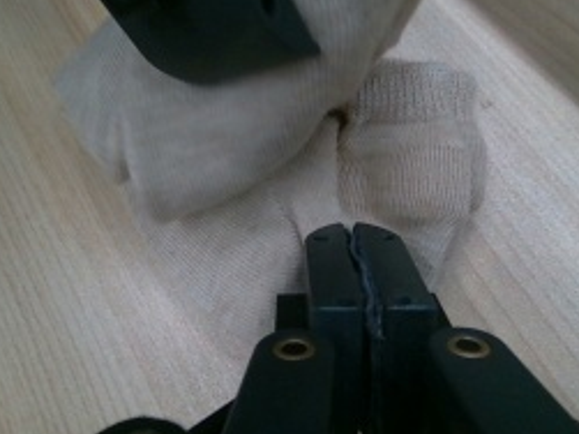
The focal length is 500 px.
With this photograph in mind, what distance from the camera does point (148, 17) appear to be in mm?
70

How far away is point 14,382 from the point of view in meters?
0.12

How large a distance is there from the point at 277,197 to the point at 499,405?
0.216 feet

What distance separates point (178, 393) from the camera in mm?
113

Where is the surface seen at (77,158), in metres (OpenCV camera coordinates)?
(-0.057, -0.016, 0.138)

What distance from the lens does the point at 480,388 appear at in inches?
1.97

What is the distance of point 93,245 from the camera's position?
0.13 m

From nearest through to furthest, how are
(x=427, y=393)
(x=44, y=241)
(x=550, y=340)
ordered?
1. (x=427, y=393)
2. (x=550, y=340)
3. (x=44, y=241)

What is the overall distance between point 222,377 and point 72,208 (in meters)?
0.06

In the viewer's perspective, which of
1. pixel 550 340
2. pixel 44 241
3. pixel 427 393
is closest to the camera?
pixel 427 393

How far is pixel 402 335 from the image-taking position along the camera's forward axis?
62mm

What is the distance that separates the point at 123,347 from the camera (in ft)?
0.39

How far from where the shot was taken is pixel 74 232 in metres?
0.13

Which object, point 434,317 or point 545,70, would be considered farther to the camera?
point 545,70

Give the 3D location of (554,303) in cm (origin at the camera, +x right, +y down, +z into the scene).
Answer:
(5.7, 1.9, 10.5)

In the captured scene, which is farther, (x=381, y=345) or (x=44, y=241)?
(x=44, y=241)

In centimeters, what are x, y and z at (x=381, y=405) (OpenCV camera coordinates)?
(1.2, 2.5, 6.5)

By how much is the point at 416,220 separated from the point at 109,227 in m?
0.08

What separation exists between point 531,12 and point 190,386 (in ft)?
0.41

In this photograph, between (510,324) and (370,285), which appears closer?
(370,285)

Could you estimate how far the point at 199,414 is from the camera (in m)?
0.11

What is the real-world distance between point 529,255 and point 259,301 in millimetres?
60

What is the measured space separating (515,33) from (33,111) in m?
0.13
